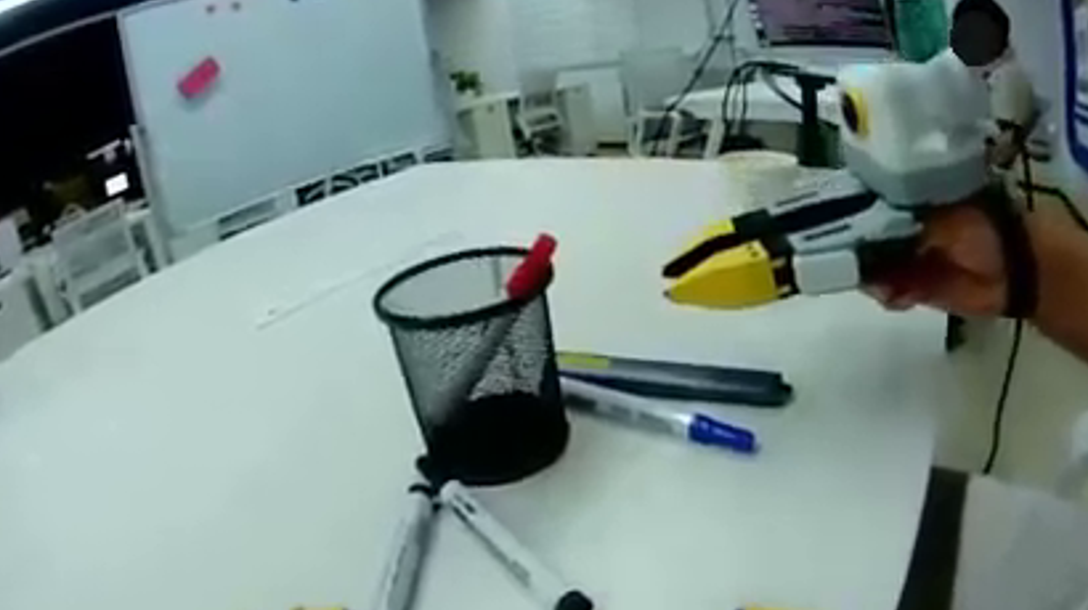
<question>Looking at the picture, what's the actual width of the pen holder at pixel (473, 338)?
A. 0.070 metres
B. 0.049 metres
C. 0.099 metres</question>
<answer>A</answer>
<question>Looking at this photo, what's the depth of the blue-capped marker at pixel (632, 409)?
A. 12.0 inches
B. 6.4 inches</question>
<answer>A</answer>
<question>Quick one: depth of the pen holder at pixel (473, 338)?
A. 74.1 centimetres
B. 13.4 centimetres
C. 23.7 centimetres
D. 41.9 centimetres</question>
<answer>C</answer>
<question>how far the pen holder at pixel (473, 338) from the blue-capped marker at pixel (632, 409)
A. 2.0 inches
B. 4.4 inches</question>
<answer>B</answer>
